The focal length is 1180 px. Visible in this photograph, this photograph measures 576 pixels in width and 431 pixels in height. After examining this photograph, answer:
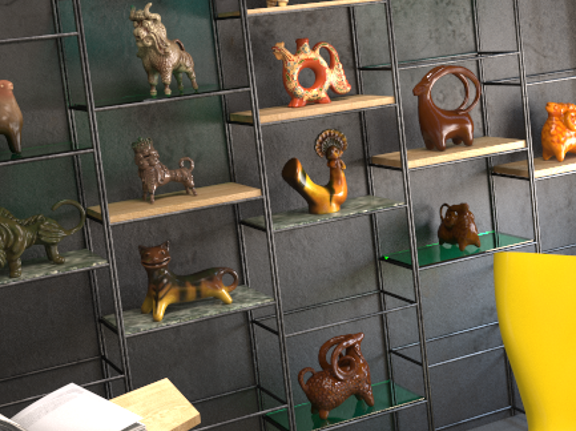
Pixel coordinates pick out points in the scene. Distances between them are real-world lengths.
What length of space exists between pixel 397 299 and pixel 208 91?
1.13 meters

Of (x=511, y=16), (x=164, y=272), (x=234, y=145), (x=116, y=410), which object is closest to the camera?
(x=116, y=410)

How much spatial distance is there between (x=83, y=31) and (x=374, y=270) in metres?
1.38

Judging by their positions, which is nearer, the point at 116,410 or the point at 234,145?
the point at 116,410

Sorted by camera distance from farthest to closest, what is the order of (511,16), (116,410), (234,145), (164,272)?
(511,16) > (234,145) > (164,272) > (116,410)

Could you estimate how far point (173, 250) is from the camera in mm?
3856

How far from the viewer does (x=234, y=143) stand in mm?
3897

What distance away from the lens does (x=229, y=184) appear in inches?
152

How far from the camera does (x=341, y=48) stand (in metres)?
4.01

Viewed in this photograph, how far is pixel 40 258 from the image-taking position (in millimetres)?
3657

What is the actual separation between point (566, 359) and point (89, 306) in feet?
4.95

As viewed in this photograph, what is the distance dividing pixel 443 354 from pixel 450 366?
6cm

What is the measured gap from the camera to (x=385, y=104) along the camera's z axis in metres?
3.80

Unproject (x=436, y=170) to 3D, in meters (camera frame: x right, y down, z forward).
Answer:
(0.54, -0.16, 4.22)

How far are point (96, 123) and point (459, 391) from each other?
69.3 inches

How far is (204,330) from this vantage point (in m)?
3.93

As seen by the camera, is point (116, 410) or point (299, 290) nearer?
point (116, 410)

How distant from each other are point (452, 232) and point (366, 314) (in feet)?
1.39

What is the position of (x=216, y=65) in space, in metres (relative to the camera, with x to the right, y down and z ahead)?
(-0.23, -0.49, 3.84)

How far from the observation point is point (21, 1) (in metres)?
3.58

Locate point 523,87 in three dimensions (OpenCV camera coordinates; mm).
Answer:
(813, -443, 3999)

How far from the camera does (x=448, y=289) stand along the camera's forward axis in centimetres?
429

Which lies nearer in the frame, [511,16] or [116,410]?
[116,410]
